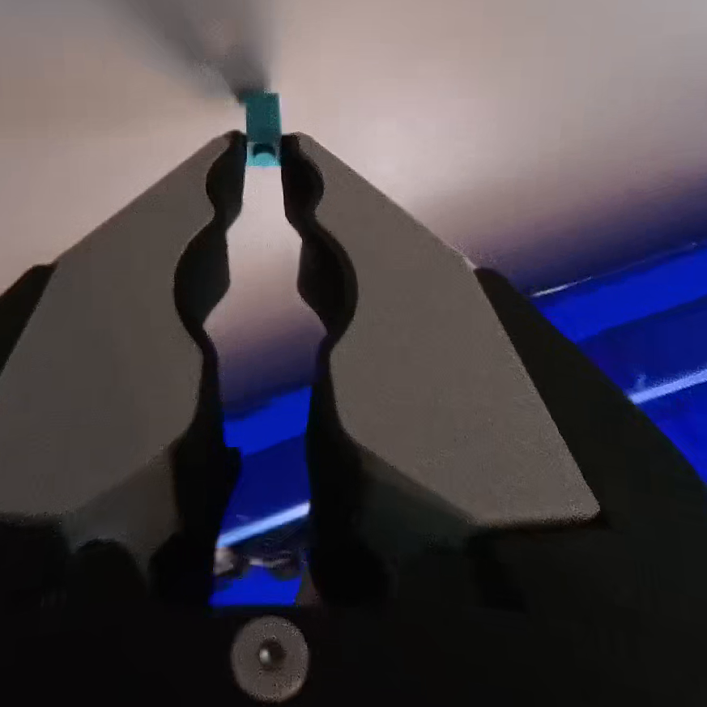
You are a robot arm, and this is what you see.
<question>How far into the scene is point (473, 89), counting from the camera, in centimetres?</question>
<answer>16.6 centimetres</answer>
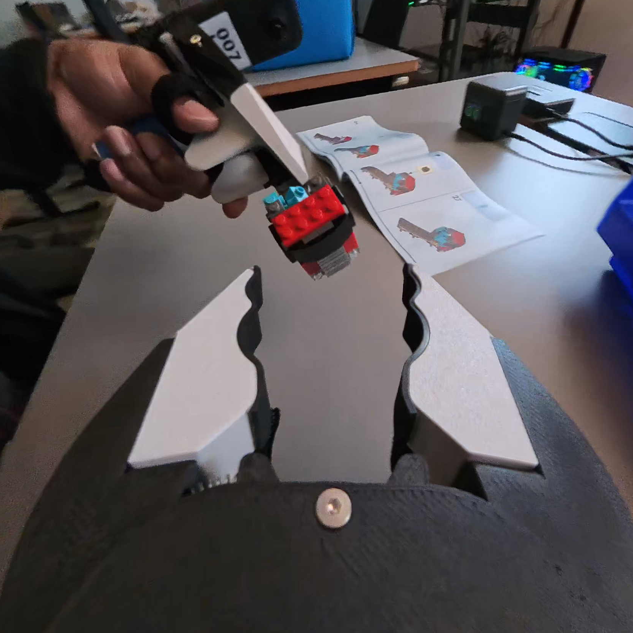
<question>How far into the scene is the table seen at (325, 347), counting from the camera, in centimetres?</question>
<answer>21.8 centimetres</answer>
